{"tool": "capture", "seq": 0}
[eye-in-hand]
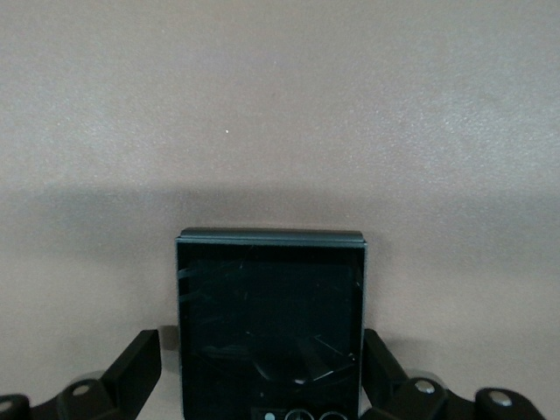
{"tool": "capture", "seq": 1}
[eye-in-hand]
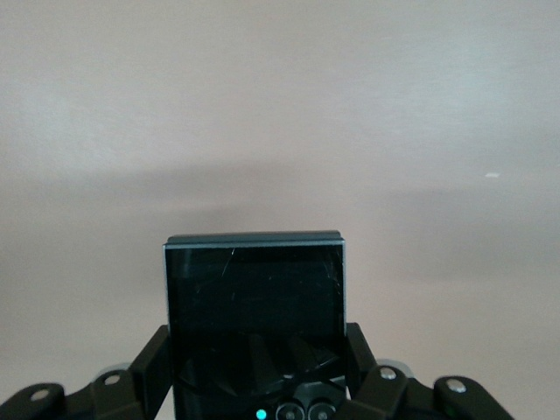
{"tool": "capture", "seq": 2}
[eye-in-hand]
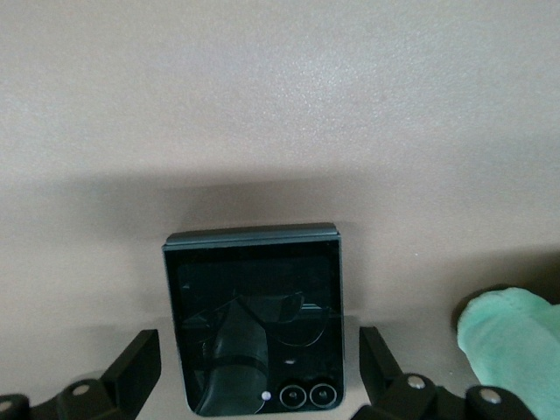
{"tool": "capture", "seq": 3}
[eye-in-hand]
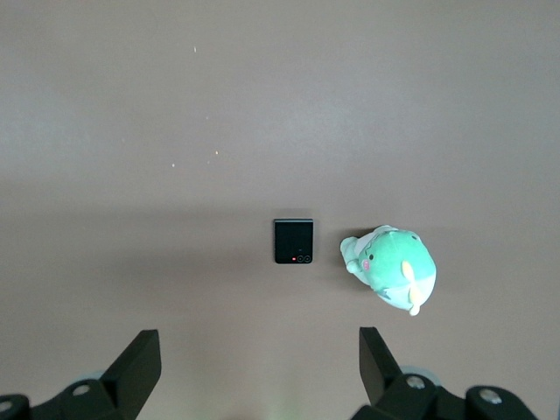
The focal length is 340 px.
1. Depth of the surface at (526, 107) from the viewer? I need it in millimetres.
about 602 mm
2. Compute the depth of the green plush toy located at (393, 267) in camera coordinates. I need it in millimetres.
about 457 mm
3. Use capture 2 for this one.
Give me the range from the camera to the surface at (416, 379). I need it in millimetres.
about 104 mm
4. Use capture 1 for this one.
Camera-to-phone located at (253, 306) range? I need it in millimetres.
about 137 mm
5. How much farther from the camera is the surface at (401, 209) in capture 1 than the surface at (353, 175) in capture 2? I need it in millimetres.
188 mm
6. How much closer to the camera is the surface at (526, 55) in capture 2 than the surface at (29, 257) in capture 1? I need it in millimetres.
241 mm
